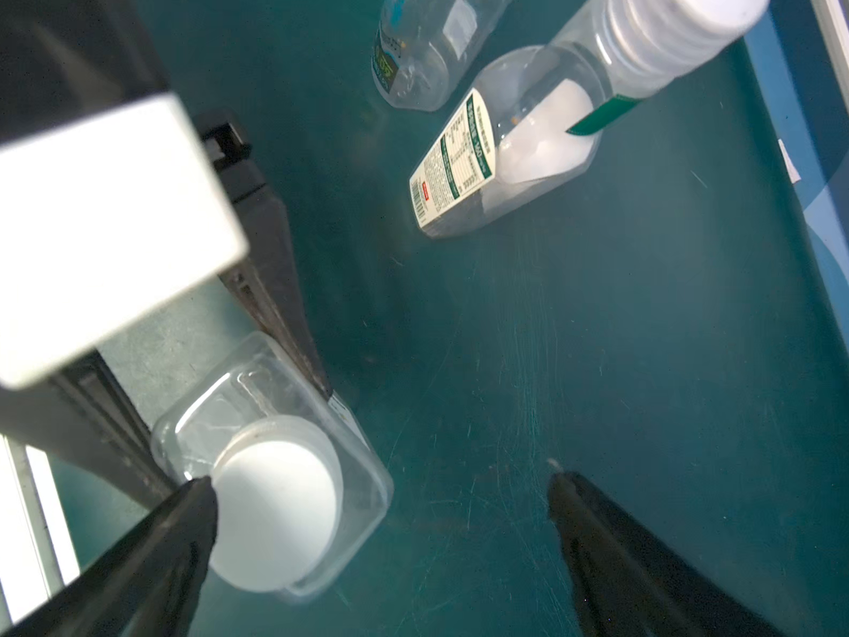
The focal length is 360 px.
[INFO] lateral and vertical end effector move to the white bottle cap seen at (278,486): left 27 mm, then up 2 mm
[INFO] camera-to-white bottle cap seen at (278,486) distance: 96 mm
